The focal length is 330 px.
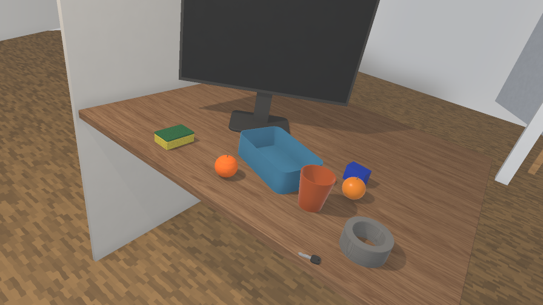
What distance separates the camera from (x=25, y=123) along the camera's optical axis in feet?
7.450

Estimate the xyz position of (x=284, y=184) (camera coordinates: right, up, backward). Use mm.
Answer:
(34, -85, -859)

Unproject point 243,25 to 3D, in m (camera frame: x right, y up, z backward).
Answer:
(-0.087, 0.404, -1.038)

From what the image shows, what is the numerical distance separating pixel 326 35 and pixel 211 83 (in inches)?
16.30

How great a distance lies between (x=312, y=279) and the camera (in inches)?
60.73

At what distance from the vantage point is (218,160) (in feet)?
2.869

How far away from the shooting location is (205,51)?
1.077 meters

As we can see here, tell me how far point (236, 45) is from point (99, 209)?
2.813ft

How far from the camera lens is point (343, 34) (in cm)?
105.7

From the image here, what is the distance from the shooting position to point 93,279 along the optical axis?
135.1 cm

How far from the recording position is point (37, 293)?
1.264 metres

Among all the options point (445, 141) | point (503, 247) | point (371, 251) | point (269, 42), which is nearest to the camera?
point (371, 251)

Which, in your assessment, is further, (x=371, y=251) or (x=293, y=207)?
(x=293, y=207)

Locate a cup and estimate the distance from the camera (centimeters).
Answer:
[313,191], 78.7 centimeters

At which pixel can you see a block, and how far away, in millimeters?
(357, 171), 955 millimeters

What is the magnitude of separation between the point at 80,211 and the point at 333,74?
4.633 ft

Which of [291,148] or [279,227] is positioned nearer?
[279,227]

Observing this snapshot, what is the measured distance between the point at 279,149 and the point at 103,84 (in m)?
0.637

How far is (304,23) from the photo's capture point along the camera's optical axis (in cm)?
103.8

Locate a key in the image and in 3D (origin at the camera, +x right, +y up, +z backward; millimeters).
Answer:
(312, 258), at (86, -224, -692)
